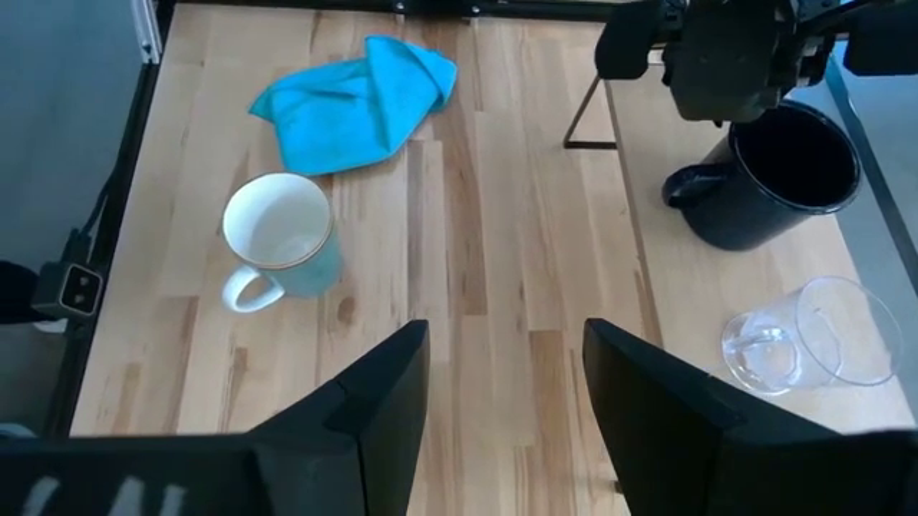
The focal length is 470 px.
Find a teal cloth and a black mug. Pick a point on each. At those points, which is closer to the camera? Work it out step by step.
Teal cloth: at (346, 108), depth: about 58.3 cm
Black mug: at (776, 177), depth: about 39.0 cm
Depths: 39.0 < 58.3
Closer to the camera: black mug
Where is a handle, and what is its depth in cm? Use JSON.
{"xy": [693, 181], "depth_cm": 36.2}
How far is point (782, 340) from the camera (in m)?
0.335
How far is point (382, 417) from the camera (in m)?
0.067
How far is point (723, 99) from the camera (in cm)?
28.3
